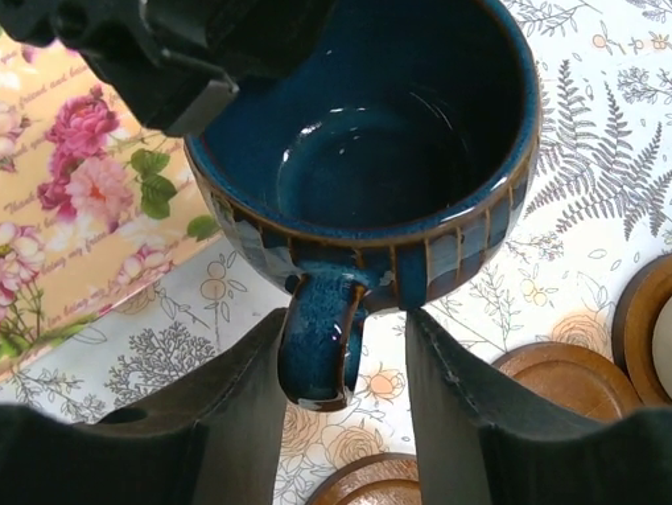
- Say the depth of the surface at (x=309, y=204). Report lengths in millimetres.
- 156mm
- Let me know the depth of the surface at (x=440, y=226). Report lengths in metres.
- 0.099m
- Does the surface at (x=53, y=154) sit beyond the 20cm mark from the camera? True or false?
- true
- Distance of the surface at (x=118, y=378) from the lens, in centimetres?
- 26.4cm
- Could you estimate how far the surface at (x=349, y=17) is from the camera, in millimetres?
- 136mm
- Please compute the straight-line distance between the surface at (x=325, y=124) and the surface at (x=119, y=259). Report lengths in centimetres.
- 15.5cm
